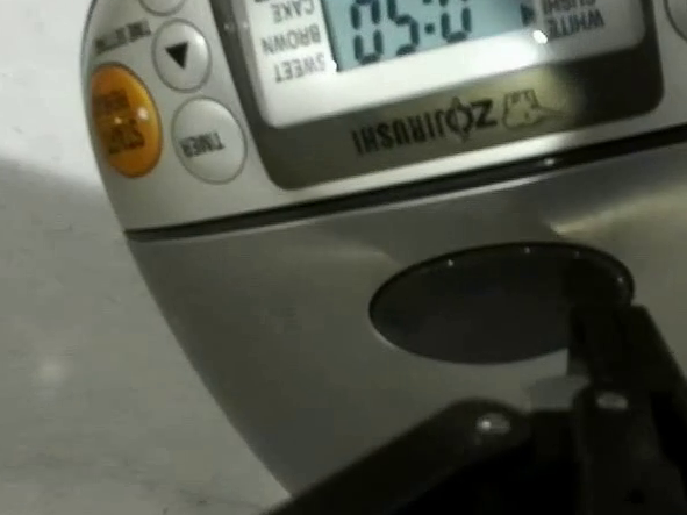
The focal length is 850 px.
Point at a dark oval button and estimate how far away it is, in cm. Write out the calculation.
Location: (473, 307)
Edge pixels: (372, 317), (632, 291)
Apparent size = sqrt((632 - 372)^2 + (317 - 291)^2) = 261 px
Actual size: about 5.8 cm
Distance = focal length * actual size / apparent size = 850 * 5.8 / 261 = 18.9 cm
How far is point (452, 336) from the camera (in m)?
0.195
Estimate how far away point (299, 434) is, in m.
0.228
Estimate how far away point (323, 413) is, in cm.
22.0
